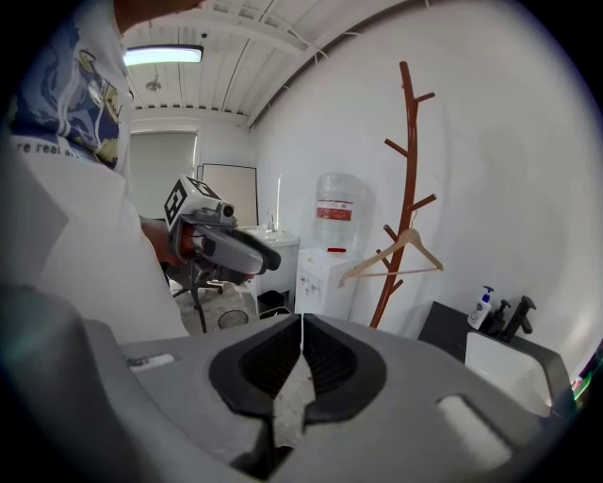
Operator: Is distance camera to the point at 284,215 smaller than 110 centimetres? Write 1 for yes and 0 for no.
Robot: 0
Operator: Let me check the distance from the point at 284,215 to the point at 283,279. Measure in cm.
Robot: Approximately 72.4 centimetres.
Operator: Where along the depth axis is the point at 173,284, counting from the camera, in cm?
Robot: Approximately 149.1 centimetres.
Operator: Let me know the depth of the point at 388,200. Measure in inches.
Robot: Approximately 26.8 inches.
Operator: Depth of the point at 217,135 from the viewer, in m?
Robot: Approximately 2.168 metres.
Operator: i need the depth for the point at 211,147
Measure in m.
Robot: Approximately 2.175 metres.
